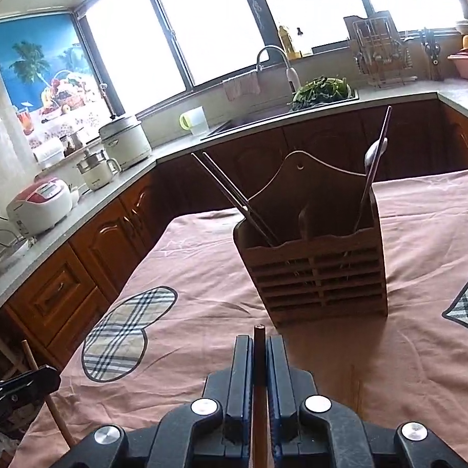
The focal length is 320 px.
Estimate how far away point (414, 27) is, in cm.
132.1
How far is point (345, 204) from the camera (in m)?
0.329
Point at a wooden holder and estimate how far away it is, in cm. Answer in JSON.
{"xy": [324, 272], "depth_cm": 32.4}
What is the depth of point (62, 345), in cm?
100.0
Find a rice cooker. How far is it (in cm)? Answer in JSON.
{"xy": [44, 203], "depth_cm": 111.3}
